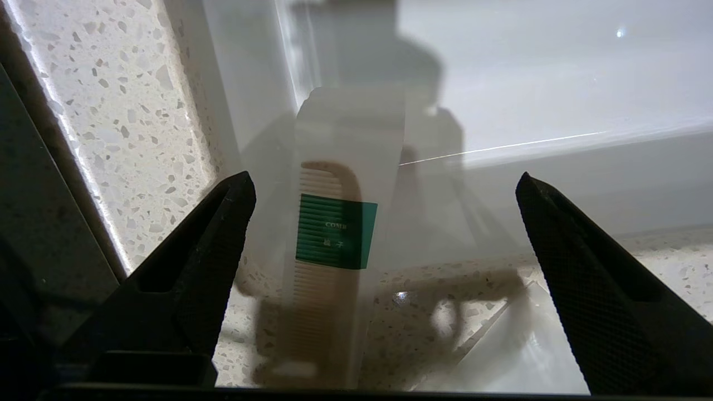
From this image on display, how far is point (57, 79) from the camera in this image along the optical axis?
4.85 inches

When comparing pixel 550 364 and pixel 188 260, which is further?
pixel 550 364

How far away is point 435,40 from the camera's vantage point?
23.7 centimetres

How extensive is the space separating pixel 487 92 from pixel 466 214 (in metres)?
0.10

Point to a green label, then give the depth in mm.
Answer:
(334, 234), 139 mm

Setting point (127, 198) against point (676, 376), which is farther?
point (127, 198)

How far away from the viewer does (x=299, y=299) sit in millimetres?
151

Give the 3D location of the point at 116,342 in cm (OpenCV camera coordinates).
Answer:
(-4.3, 2.5, 6.4)

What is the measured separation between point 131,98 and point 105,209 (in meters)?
0.05

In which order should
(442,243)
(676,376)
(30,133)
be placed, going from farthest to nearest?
(442,243) → (30,133) → (676,376)

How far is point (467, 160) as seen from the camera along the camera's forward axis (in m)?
0.26

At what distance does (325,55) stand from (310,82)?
0.78 inches

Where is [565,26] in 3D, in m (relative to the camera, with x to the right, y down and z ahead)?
(0.138, -0.119, 0.237)

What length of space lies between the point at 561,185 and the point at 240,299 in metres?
0.19

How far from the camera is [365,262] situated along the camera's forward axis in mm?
143

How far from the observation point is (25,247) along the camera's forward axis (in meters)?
0.13

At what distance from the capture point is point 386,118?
5.29 inches

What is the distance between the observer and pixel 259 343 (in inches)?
6.41
